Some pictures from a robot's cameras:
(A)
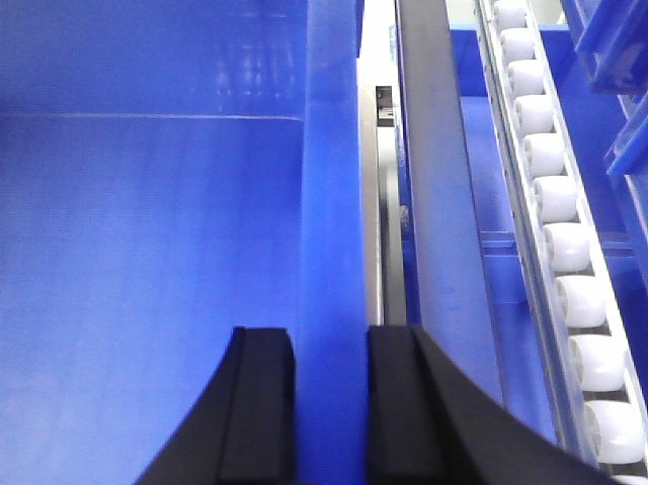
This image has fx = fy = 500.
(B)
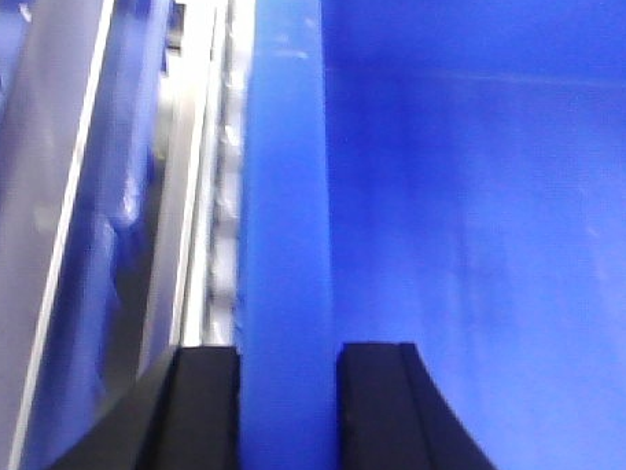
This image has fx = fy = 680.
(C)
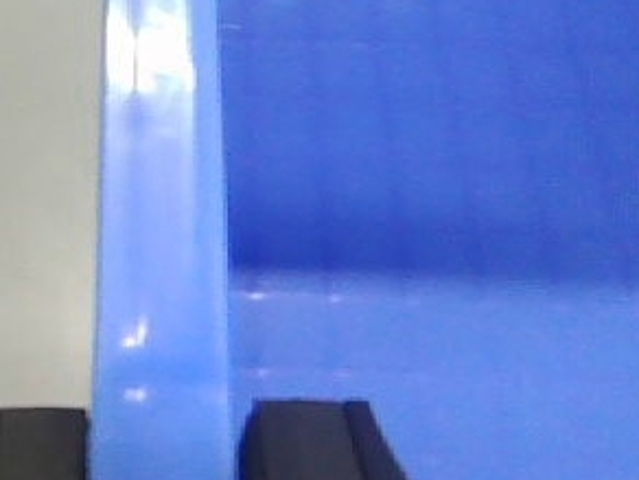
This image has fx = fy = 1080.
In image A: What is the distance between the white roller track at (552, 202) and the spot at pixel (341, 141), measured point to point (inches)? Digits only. 8.5
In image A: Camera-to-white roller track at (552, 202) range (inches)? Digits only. 12.8
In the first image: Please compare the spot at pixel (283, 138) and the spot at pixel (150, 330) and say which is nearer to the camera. spot at pixel (150, 330)
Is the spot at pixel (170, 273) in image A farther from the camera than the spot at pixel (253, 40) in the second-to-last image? yes
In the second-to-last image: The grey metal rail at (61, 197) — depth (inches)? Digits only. 10.9
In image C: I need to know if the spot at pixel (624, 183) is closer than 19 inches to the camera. yes
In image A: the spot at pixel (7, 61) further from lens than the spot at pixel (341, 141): yes
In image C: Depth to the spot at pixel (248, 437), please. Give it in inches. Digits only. 4.2
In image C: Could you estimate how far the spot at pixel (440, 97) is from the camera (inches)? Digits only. 13.1
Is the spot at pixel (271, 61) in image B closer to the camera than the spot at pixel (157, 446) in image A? yes
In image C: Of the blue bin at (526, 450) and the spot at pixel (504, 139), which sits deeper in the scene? spot at pixel (504, 139)
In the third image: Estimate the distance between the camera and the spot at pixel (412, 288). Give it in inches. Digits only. 11.9
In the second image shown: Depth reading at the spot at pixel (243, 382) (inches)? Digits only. 3.8
